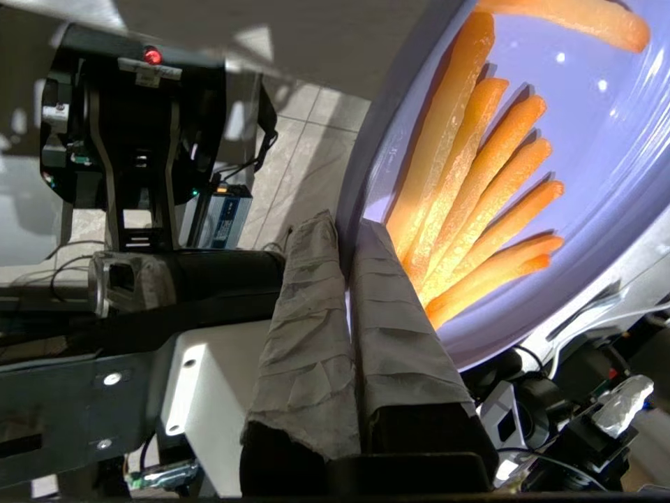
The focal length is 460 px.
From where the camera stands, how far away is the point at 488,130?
158 millimetres

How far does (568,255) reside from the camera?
0.753ft

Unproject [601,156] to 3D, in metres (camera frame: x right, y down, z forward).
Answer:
(0.114, -0.040, 0.205)

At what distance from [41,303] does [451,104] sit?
132.0 cm

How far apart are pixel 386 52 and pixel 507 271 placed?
0.14 metres

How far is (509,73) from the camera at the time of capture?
0.502ft

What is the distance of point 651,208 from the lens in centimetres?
21.8

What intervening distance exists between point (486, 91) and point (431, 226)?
0.147 ft

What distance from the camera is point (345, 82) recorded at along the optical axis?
260 millimetres

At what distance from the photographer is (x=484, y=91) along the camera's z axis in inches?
5.77

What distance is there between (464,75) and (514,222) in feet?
0.27

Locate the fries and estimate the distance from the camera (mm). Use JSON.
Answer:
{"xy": [479, 174], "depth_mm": 161}

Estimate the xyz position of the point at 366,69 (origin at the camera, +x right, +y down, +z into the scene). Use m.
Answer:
(0.017, -0.102, 0.259)

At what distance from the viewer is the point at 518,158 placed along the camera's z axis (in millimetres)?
175

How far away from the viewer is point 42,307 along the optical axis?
1154mm
